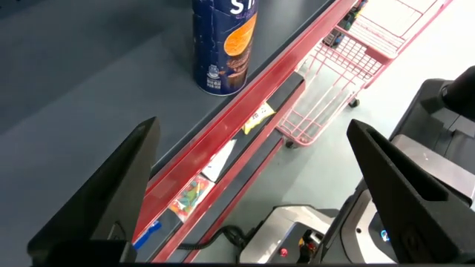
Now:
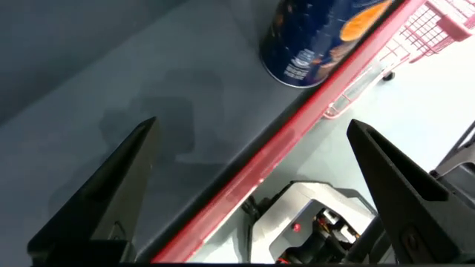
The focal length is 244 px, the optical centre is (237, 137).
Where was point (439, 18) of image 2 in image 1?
[365, 48]
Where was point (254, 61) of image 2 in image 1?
[189, 81]
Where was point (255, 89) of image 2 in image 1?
[189, 99]
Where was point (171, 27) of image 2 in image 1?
[127, 64]
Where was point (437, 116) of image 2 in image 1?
hidden
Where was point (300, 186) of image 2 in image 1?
[282, 210]
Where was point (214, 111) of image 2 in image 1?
[158, 116]
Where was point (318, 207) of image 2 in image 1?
[303, 229]
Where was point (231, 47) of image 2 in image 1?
[172, 73]
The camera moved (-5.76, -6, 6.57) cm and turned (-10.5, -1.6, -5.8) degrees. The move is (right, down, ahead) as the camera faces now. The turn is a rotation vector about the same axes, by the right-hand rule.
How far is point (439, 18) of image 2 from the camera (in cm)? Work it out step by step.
In image 1: (365, 48)
Lens distortion: small
With the camera's turn undone = (365, 48) rotated by (10.5, 1.6, 5.8) degrees = (397, 7)
Shift in x = 397 − 439 = -42 px
Pixels from centre = 397 − 237 = 160 px
Depth = (focal length × move right − pixels from centre × move ahead) ÷ shift = (244 × (-5.76) − 160 × 6.57) ÷ (-42) = (-1405.44 − 1051.2) ÷ (-42) = -2456.64 ÷ (-42) = 58.5 cm
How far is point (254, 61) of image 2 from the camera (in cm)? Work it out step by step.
In image 1: (189, 81)
Lens distortion: small
With the camera's turn undone = (189, 81) rotated by (10.5, 1.6, 5.8) degrees = (202, 27)
Shift in x = 202 − 254 = -52 px
Pixels from centre = 202 − 237 = -35 px
Depth = (focal length × move right − pixels from centre × move ahead) ÷ shift = (244 × (-5.76) − (-35) × 6.57) ÷ (-52) = (-1405.44 − (-229.95)) ÷ (-52) = -1175.49 ÷ (-52) = 22.6 cm
